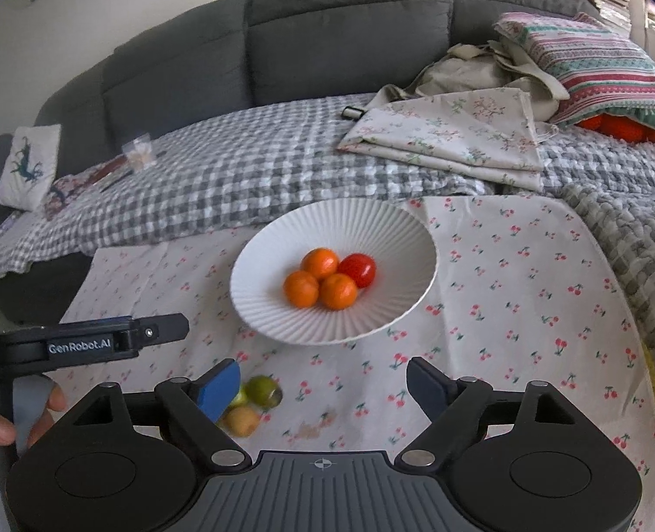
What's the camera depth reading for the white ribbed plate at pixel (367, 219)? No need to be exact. about 38 centimetres
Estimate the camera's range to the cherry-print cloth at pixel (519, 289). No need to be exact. about 29 centimetres
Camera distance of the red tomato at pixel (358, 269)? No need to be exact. about 32 centimetres
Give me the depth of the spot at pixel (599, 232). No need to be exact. about 28 centimetres
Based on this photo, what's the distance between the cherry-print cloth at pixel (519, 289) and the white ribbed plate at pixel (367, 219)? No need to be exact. about 19 centimetres
